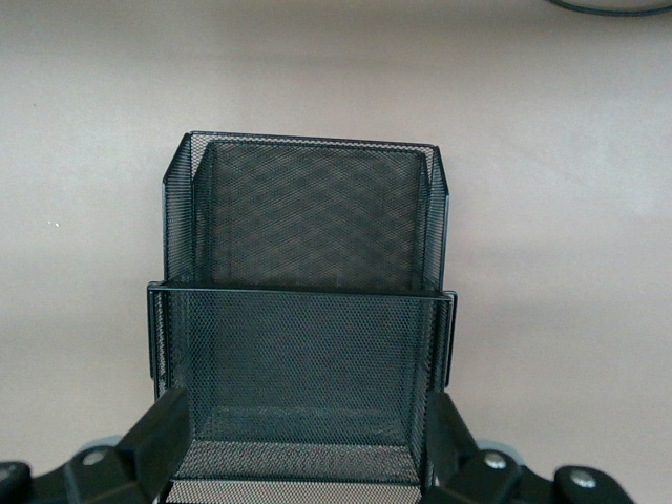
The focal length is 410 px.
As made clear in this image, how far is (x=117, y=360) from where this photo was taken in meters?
0.489

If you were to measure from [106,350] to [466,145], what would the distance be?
1.611ft

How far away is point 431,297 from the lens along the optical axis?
1.101 ft

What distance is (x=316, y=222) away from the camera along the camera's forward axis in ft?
1.547

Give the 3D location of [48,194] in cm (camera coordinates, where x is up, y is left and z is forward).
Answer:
(6.7, 33.1, 45.9)

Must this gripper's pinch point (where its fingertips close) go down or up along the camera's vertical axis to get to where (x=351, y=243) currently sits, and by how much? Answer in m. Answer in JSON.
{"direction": "up", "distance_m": 0.072}

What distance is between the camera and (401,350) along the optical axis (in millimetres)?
470

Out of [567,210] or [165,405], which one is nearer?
[165,405]

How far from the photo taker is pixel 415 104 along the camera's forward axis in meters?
0.457

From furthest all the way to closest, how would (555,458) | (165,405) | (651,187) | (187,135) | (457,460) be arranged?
1. (555,458)
2. (651,187)
3. (187,135)
4. (165,405)
5. (457,460)

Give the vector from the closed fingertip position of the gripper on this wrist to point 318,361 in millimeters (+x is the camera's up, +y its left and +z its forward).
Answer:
(-66, 12, 310)

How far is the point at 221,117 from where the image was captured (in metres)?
0.453

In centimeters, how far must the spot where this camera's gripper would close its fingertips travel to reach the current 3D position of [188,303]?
25.5

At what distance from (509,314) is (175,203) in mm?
397

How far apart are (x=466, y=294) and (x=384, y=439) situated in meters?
0.195

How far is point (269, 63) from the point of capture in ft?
1.465

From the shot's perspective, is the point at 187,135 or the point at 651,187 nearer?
the point at 187,135

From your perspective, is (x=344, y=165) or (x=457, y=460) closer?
(x=457, y=460)

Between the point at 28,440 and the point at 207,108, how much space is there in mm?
462

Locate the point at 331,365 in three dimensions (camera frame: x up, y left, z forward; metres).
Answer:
(-0.131, 0.009, 0.475)

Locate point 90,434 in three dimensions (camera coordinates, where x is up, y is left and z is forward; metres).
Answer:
(-0.225, 0.309, 0.501)

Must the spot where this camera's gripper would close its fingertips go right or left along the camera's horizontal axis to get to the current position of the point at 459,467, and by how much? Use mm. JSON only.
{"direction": "right", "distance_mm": 44}

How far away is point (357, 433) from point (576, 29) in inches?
20.55

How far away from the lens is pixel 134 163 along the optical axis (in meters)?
0.457

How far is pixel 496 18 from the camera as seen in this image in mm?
447

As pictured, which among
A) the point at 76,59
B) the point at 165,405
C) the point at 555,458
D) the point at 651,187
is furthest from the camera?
the point at 555,458

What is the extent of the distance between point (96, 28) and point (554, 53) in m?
0.507
